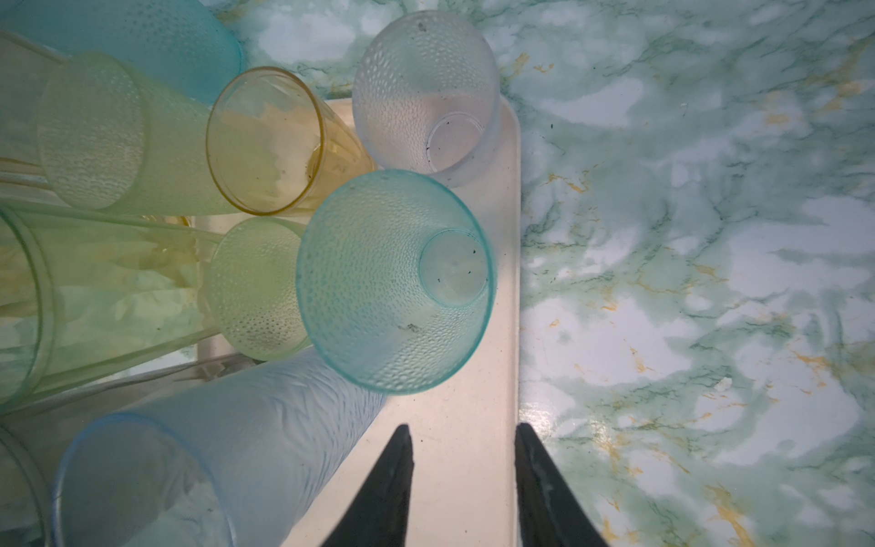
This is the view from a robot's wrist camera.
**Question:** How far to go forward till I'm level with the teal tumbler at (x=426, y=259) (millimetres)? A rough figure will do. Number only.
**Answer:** 141

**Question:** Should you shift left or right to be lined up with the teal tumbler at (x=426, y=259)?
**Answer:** left

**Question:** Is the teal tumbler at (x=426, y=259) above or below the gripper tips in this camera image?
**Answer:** above

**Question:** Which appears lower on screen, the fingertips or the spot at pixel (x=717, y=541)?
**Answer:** the spot at pixel (x=717, y=541)

